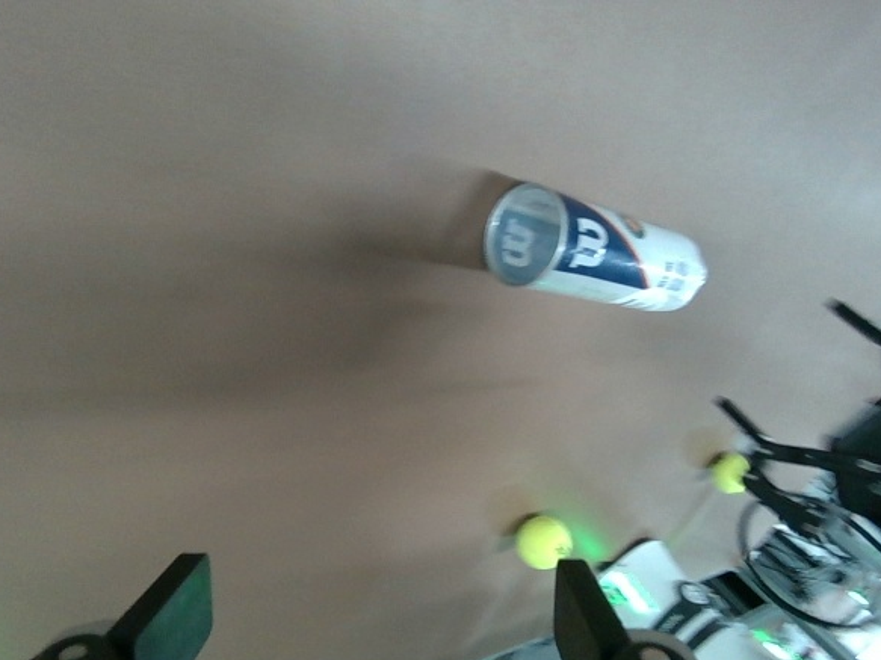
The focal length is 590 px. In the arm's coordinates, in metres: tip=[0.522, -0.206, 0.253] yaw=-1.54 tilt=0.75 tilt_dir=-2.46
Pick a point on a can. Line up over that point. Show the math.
Can: at (552, 242)
Going straight down, the gripper lands at: (186, 244)
Gap right in the image ≈ 0.232 m
Gap up in the image ≈ -0.034 m
Image right, in the arm's axes = (cos(yaw), sin(yaw)) = (cos(-1.54), sin(-1.54)) = (0.031, -1.000)
Image up, in the arm's axes = (-sin(yaw), cos(yaw)) = (1.000, 0.031)
Move = gap right × image right + gap up × image up = 0.232 × (0.031, -1.000) + (-0.034) × (1.000, 0.031) = (-0.027, -0.233) m
Goal = tip + move = (0.522, -0.206) + (-0.027, -0.233) = (0.495, -0.439) m
Length of the move = √((-0.027)² + (-0.233)²) = 0.235 m
Lined up to begin with (within 0.02 m)? 0.235 ≥ 0.02, so no
